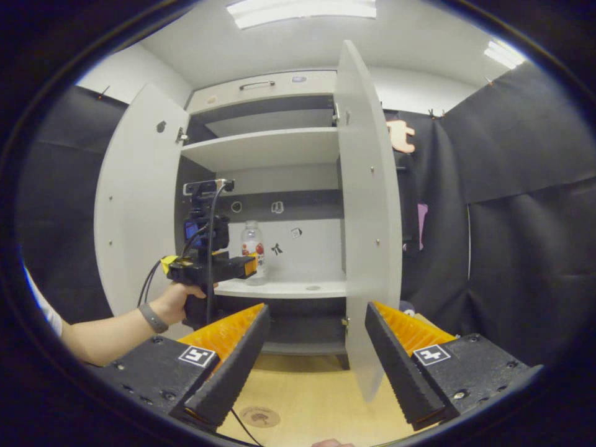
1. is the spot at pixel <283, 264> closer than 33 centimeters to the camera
No.
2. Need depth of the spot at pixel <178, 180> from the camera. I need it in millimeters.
It's 510 millimeters away.
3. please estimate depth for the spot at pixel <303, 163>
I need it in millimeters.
The camera is 737 millimeters from the spot at pixel <303, 163>.
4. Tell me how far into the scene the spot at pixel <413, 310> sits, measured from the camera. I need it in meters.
Maybe 0.538 meters.
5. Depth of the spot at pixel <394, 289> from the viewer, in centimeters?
I'd estimate 18.3 centimeters.
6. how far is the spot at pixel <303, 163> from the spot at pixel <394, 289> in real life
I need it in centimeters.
~65.7 centimeters
